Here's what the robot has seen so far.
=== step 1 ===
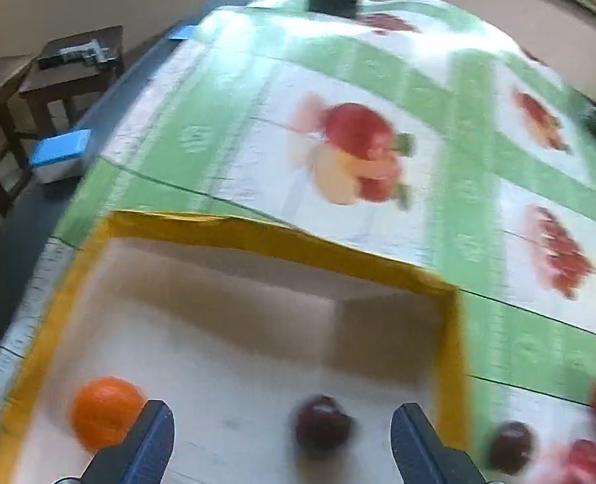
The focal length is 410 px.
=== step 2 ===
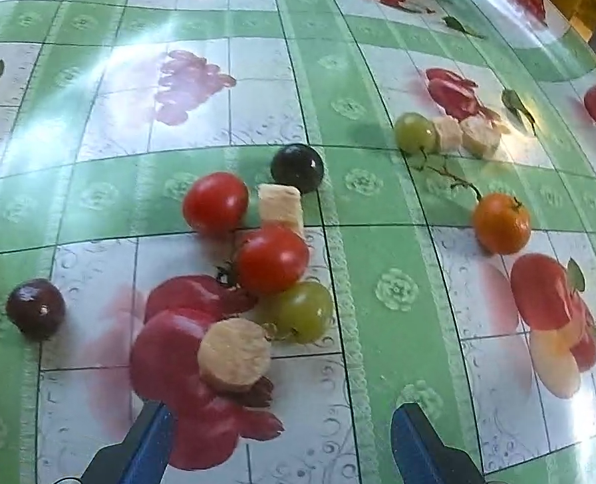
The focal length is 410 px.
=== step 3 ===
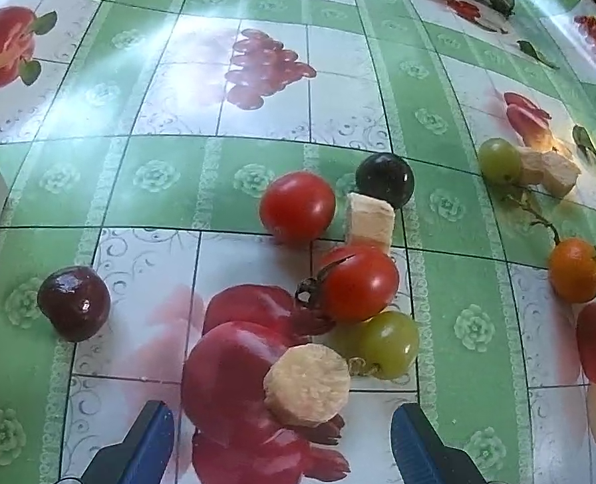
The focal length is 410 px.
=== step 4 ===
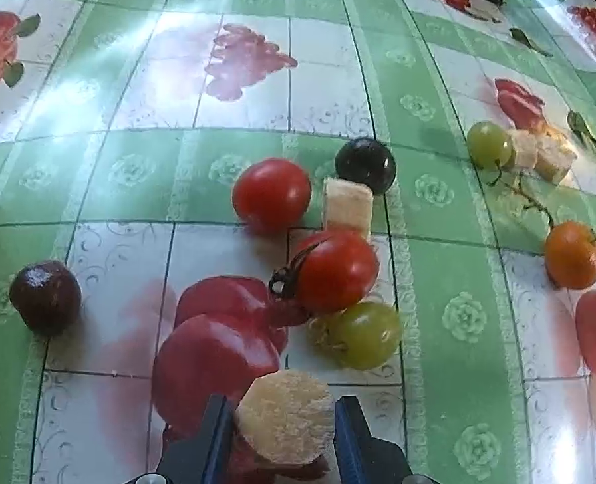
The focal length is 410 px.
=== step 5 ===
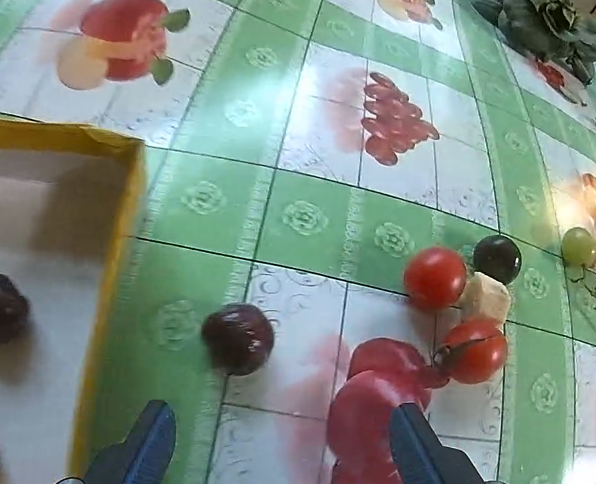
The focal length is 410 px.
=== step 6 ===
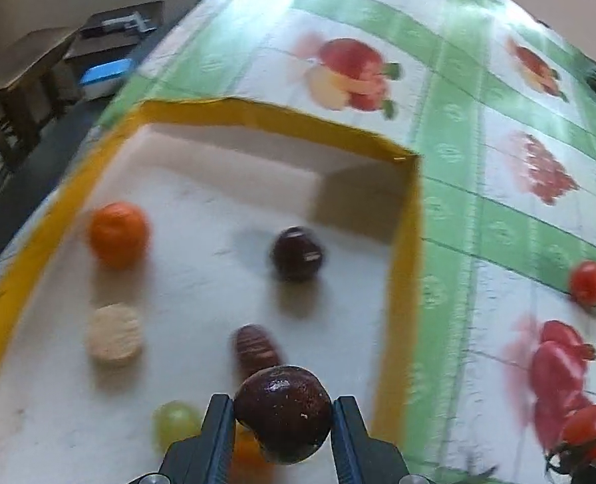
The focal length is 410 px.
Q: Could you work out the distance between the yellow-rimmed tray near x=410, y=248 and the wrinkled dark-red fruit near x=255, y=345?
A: ~92mm.
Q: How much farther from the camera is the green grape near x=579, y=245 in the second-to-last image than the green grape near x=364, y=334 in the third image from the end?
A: 91mm.
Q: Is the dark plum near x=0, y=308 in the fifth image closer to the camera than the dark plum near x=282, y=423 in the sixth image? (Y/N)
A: N.
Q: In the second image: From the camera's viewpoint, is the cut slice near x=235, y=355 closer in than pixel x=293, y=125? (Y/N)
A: Y.
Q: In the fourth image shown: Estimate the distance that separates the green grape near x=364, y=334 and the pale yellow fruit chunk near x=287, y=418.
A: ~44mm.
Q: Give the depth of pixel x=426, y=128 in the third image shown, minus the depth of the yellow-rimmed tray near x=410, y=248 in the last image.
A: 38mm.
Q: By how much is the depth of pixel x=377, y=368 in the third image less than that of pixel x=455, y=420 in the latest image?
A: 41mm.
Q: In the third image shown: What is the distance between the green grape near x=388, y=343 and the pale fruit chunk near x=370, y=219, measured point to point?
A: ~51mm.
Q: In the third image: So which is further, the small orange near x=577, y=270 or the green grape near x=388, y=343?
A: The small orange.
